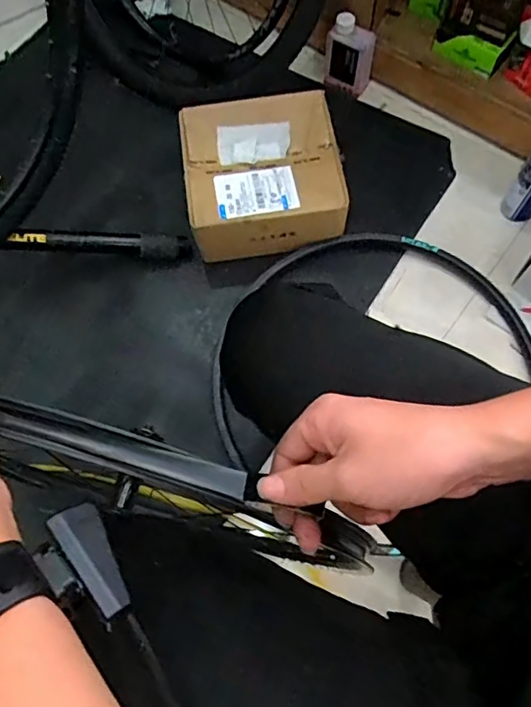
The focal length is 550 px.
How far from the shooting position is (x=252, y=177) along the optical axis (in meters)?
0.976

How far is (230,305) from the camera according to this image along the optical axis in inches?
40.09

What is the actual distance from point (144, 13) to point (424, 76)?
661mm

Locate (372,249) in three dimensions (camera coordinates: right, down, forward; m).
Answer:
(0.202, -0.195, 1.028)

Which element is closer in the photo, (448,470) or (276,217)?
(448,470)

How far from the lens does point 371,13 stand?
105.5 cm

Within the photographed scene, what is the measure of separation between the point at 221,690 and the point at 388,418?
21.3cm

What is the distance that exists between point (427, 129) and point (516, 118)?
0.181m

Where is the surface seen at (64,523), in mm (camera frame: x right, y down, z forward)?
(-117, 98, 317)

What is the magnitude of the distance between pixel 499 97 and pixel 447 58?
128 millimetres

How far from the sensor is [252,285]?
1.038 m

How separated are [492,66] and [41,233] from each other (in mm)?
893

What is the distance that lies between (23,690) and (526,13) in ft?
3.926

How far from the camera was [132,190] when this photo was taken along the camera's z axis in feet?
3.393

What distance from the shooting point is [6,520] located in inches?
12.17

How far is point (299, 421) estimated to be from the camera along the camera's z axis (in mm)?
329

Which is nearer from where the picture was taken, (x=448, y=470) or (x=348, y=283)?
(x=448, y=470)

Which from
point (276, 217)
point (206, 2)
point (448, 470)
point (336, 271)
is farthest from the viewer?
point (206, 2)

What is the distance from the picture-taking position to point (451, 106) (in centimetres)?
110.9

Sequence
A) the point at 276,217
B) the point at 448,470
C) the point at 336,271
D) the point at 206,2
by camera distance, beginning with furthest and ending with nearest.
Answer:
the point at 206,2 > the point at 336,271 > the point at 276,217 > the point at 448,470

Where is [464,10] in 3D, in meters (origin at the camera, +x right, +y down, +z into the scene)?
(0.364, -0.629, 1.001)

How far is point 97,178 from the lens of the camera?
1.005 metres
